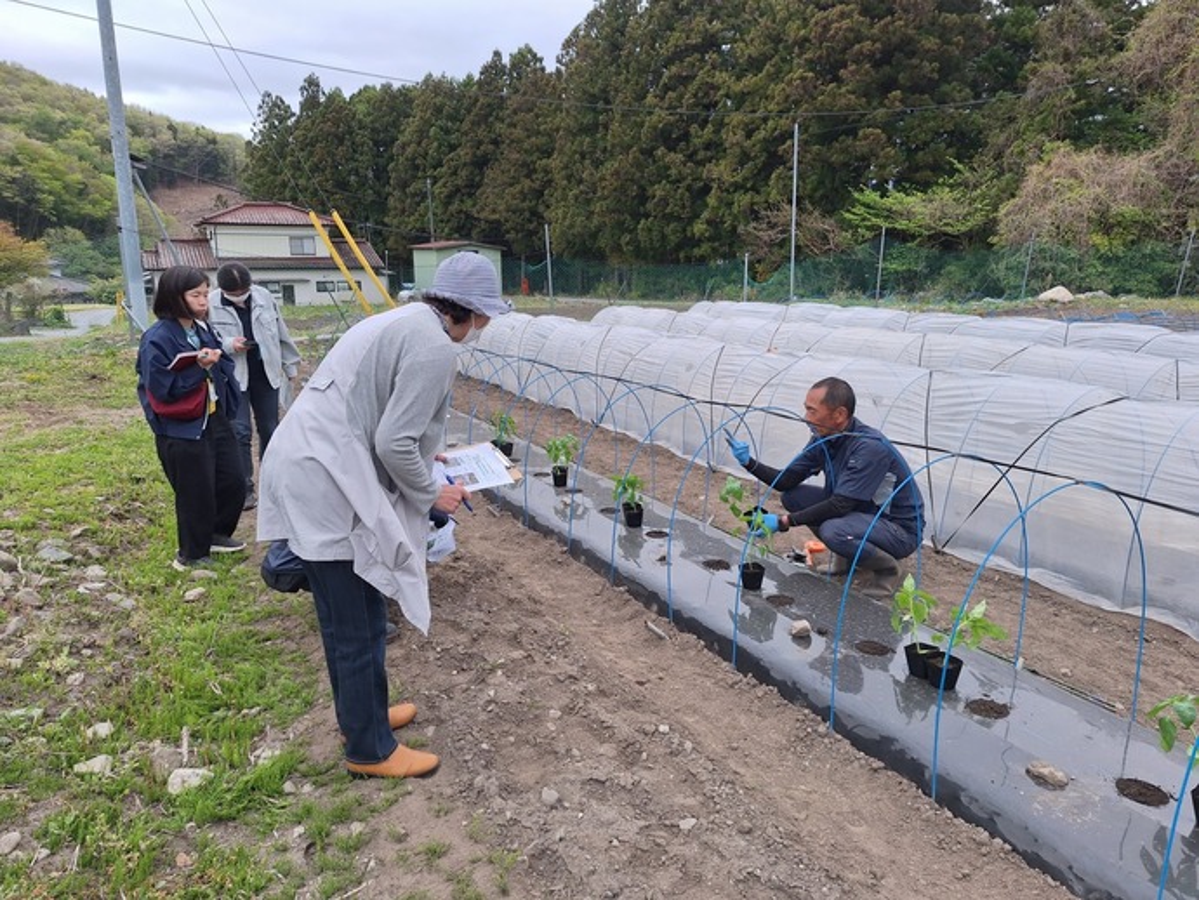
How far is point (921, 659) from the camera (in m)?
3.20
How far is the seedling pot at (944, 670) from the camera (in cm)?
311.6
